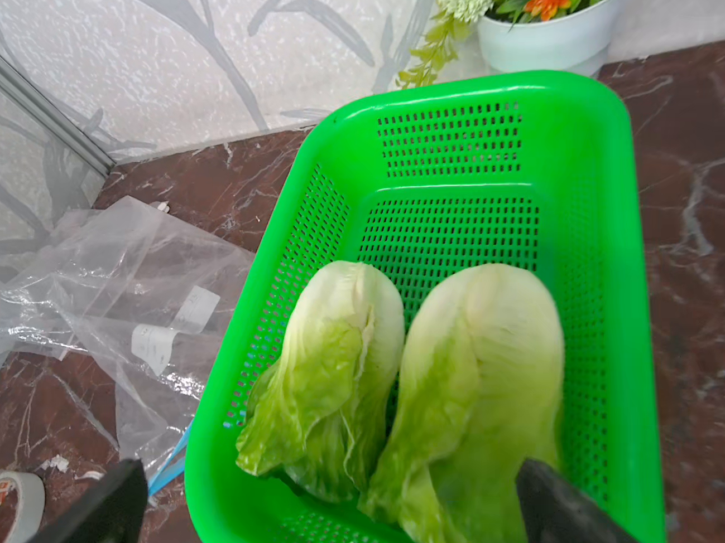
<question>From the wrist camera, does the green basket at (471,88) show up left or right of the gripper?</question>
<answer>Right</answer>
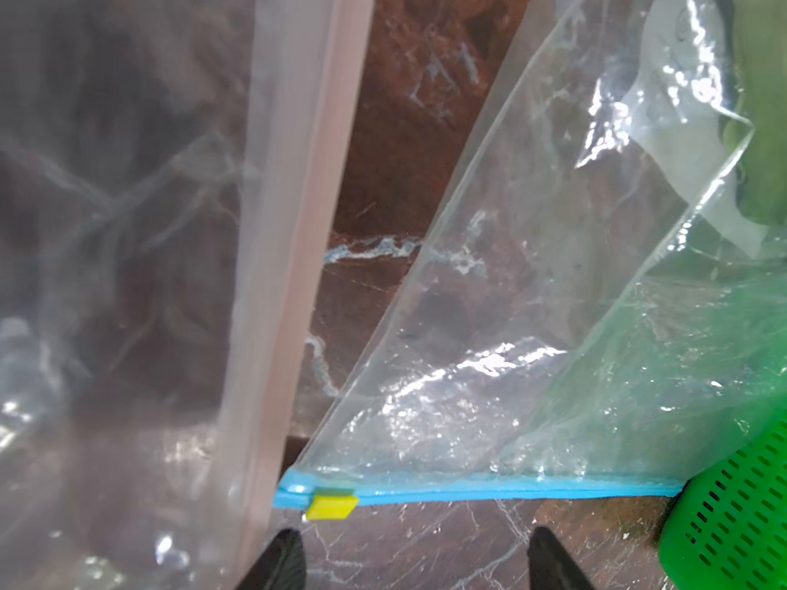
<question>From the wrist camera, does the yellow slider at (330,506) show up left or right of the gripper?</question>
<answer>Left</answer>
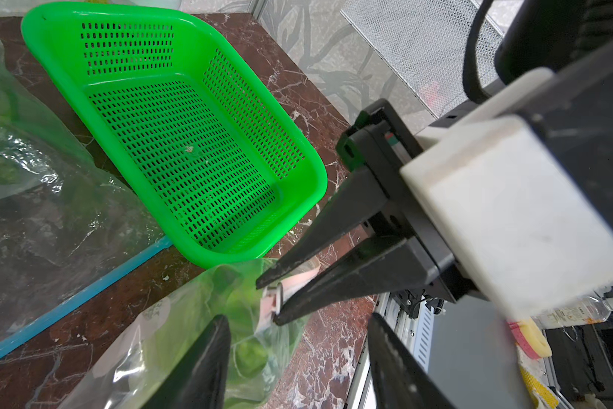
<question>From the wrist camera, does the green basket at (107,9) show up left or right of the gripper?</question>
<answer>Left</answer>
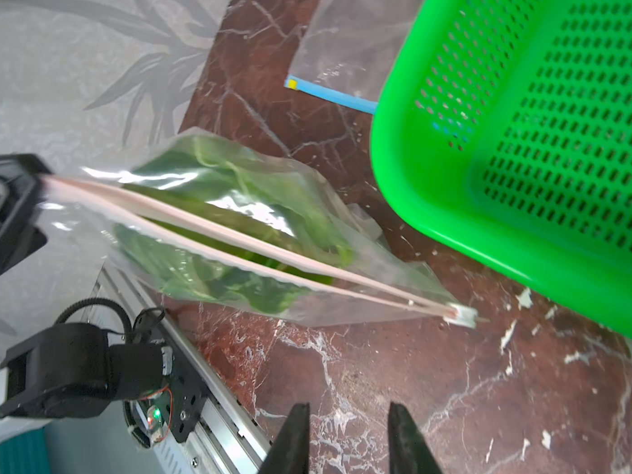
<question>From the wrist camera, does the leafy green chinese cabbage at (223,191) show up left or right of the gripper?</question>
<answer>Left</answer>
